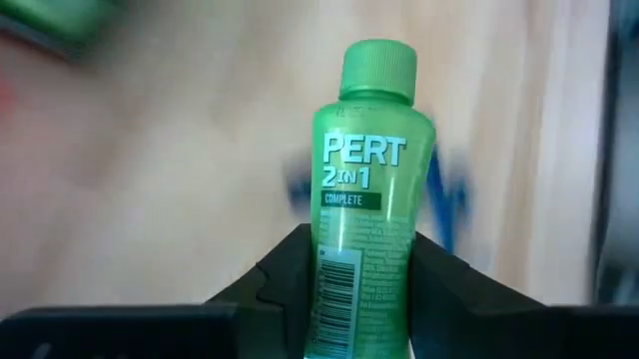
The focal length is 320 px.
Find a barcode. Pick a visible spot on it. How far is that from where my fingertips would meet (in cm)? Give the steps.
Where the fingertips would meet: at (352, 239), depth ~ 11.0 cm
Barcode: at (337, 273), depth ~ 7.9 cm
Forward = object depth - fingertip depth = 7.9 - 11.0 = -3.1 cm
Right of the fingertips ~ -0.6 cm
Down from the fingertips ~ 0.3 cm
Total distance = sqrt(forward**2 + right**2 + down**2) = sqrt((-3.1)**2 + (-0.6)**2 + 0.3**2) = 3.2 cm
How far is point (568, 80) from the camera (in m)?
0.300
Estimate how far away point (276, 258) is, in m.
0.078
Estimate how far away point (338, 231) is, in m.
0.080
